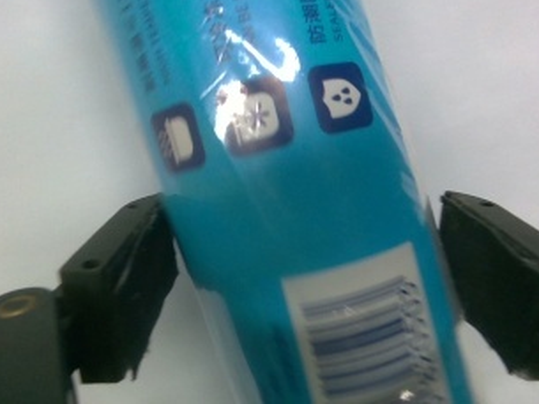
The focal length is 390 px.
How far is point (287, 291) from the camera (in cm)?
6.6
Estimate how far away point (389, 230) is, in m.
0.066
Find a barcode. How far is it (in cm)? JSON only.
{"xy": [366, 339], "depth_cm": 6.4}
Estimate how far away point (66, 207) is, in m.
0.112
